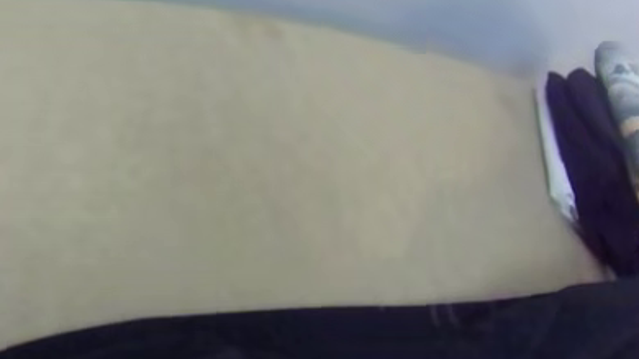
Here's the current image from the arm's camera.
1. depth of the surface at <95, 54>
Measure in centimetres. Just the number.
30.3
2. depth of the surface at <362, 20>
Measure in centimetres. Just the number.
65.8
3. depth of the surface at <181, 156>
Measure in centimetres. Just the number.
29.7
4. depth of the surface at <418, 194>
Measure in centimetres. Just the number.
40.4
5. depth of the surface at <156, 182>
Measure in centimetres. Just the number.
28.0
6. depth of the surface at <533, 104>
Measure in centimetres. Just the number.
63.8
